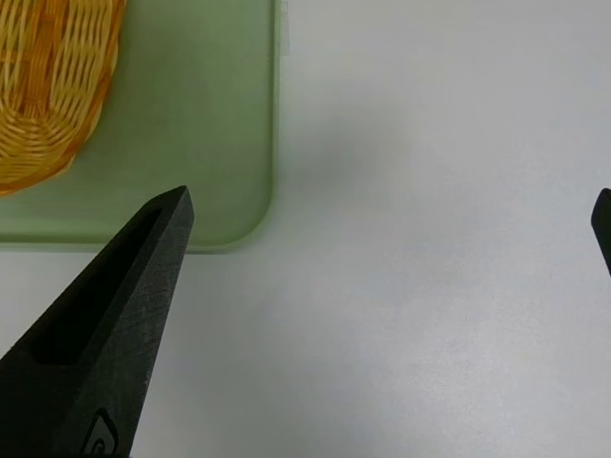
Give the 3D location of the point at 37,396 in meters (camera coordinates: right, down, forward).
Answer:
(-0.034, 0.021, 0.070)

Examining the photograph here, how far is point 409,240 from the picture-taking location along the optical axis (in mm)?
291

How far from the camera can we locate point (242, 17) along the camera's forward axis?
11.72 inches

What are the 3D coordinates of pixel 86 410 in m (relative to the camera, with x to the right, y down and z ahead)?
(-0.029, 0.024, 0.072)

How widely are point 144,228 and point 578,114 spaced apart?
0.871 feet

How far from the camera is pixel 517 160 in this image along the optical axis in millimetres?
287

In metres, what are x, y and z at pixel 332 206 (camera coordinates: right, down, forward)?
(0.015, -0.013, 0.294)

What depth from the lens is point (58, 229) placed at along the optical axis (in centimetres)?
30.3

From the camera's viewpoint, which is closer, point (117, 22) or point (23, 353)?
point (23, 353)

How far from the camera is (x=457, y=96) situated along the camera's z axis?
29.0 centimetres

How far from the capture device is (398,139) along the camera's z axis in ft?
0.957

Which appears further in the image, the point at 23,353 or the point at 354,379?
the point at 354,379

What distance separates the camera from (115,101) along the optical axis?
0.301 meters

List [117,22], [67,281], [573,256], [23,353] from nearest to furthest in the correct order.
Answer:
1. [23,353]
2. [117,22]
3. [573,256]
4. [67,281]

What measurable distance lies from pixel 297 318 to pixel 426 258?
0.261 ft

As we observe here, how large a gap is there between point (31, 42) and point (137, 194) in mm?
96

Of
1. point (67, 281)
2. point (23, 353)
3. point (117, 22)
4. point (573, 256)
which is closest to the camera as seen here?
point (23, 353)

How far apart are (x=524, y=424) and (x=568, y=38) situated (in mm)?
219

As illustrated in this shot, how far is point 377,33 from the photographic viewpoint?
29.3 centimetres

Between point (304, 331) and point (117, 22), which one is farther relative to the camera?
point (304, 331)

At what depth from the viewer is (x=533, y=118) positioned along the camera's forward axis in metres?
0.286

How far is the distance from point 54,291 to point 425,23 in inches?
10.11

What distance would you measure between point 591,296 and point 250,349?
0.193 m
